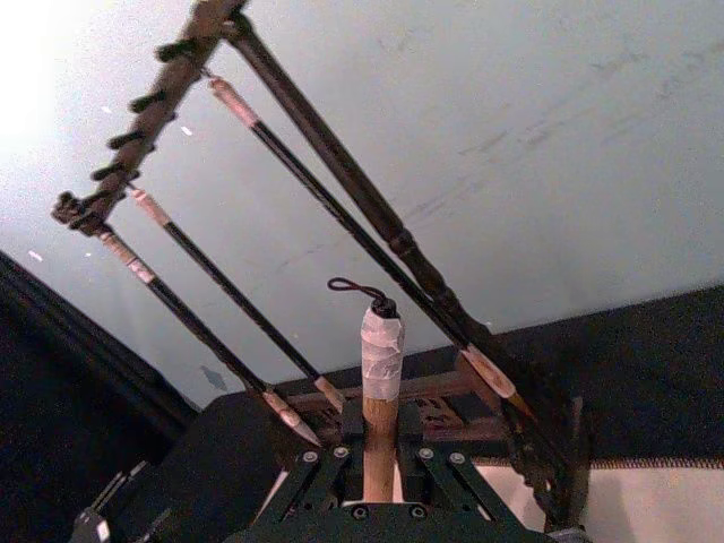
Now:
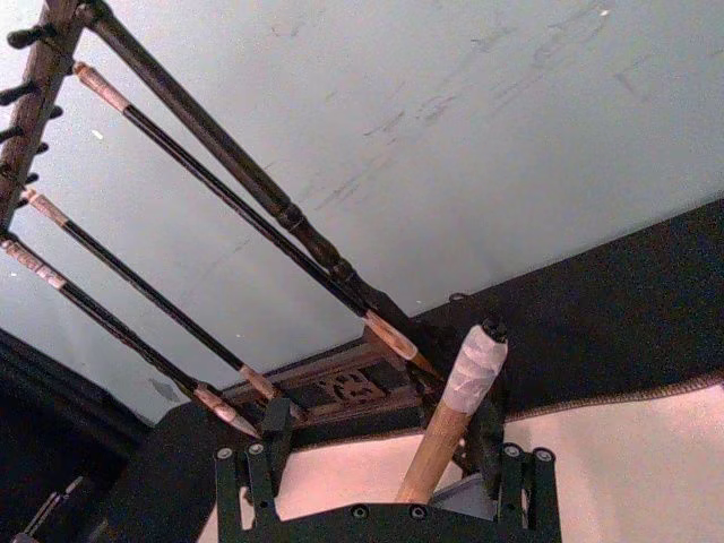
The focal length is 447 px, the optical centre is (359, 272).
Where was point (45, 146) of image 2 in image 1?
[154, 147]
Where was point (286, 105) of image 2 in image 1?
[382, 117]
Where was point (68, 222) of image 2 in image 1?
[170, 222]
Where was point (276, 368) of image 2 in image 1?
[327, 371]
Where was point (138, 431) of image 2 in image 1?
[185, 414]
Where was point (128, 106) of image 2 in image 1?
[257, 122]
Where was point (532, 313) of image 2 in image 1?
[621, 354]
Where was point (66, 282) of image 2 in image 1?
[154, 276]
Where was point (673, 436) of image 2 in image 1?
out of view
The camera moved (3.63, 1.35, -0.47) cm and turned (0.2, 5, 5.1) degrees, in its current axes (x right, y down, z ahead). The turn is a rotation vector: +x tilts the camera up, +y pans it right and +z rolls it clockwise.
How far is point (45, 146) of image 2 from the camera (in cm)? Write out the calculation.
Same point in image 1: (154, 147)
Lens distortion: small
With the camera's turn undone = (154, 147) rotated by (-0.2, -5, -5.1) degrees = (94, 164)
Disparity in x = 94 - 45 = 49 px
Pixels from centre = 94 - 359 = -265 px
Depth = (focal length × move right - pixels from centre × move ahead) / disparity = (447 × 3.63 - (-265) × (-0.47)) / 49 = (1622.61 - 124.55) / 49 = 1498.06 / 49 = 30.6 cm
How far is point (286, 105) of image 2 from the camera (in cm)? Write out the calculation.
Same point in image 1: (382, 117)
Lens distortion: small
With the camera's turn undone = (382, 117) rotated by (-0.2, -5, -5.1) degrees = (329, 119)
Disparity in x = 329 - 286 = 43 px
Pixels from centre = 329 - 359 = -30 px
Depth = (focal length × move right - pixels from centre × move ahead) / disparity = (447 × 3.63 - (-30) × (-0.47)) / 43 = (1622.61 - 14.1) / 43 = 1608.51 / 43 = 37.4 cm
